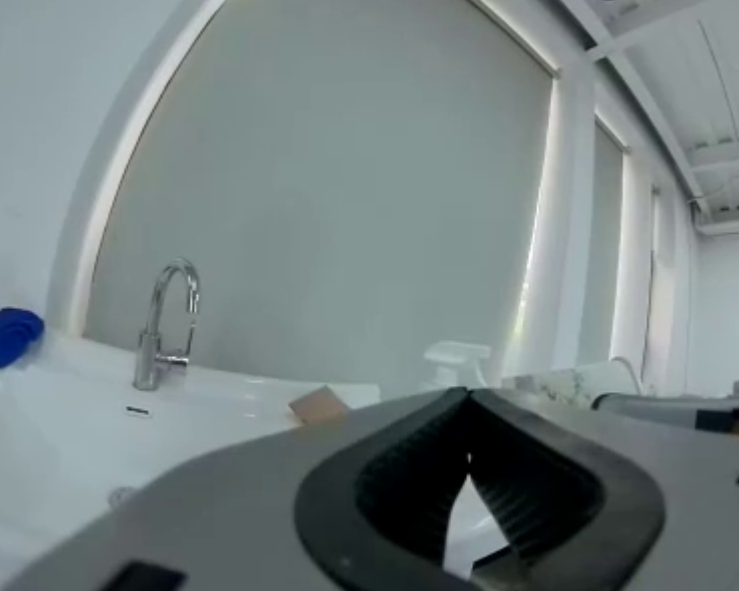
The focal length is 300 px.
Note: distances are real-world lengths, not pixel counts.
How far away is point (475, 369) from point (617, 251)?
2.16 m

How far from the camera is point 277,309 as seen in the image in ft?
2.97

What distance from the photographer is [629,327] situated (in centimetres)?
163.3

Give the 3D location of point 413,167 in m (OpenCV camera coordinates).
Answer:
(0.144, -0.465, 1.032)

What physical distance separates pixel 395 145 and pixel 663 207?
10.078 feet

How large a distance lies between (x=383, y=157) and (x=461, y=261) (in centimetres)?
50.2

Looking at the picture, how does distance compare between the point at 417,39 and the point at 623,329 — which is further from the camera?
the point at 623,329

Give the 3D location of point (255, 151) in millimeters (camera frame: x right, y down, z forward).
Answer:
(-348, -398, 834)

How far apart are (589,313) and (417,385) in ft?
4.18

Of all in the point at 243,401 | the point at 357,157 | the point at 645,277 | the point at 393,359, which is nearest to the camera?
the point at 243,401

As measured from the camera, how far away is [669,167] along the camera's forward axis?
183.9cm

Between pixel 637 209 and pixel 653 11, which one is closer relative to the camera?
pixel 653 11

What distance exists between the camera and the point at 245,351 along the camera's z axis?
2.886 feet

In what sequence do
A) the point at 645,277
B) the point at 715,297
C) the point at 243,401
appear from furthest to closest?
1. the point at 715,297
2. the point at 645,277
3. the point at 243,401

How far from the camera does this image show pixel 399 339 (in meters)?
1.07

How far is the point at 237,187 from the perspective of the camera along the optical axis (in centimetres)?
83.0

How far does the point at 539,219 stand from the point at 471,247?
0.51m

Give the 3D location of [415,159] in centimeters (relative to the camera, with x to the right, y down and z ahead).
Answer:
(15.0, -49.7, 103.1)

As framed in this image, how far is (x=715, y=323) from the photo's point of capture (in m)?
1.99

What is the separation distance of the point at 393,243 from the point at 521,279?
704mm

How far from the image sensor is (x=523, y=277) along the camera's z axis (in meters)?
1.31

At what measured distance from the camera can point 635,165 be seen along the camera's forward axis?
168.2 centimetres

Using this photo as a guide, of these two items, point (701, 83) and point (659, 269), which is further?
point (659, 269)
